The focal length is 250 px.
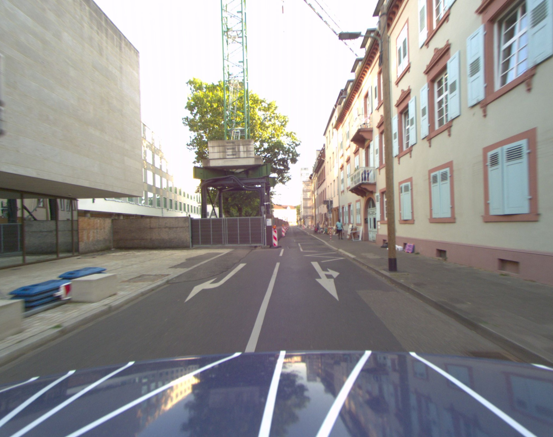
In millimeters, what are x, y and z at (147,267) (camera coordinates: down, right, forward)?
(1953, -5054, 10014)

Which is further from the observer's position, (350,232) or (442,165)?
(350,232)

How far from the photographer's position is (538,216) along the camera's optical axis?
5.10 m

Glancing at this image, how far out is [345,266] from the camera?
9655 mm

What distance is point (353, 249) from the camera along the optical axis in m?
14.8

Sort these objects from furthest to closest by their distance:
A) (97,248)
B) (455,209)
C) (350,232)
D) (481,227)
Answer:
(350,232)
(97,248)
(455,209)
(481,227)

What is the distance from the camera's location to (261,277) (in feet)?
25.7

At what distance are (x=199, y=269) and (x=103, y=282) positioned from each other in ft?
13.2

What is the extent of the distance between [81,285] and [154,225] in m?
11.6

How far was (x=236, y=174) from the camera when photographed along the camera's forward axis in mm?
23480

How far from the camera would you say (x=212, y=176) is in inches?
873

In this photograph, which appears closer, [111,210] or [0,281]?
[0,281]

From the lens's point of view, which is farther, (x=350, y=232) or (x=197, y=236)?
(x=350, y=232)

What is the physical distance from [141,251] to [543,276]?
18.2 m

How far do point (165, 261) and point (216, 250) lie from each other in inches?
185

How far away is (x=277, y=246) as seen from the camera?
18.5 metres

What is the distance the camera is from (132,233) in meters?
16.4

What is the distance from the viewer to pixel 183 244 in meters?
16.4

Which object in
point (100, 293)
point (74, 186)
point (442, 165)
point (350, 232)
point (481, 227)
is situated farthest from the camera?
point (350, 232)

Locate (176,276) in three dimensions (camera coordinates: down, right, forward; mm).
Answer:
(1882, -3240, 8265)

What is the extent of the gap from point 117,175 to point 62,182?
9.26 feet

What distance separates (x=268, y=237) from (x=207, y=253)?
392cm

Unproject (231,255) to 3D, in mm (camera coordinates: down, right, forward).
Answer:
(1973, -2405, 13482)
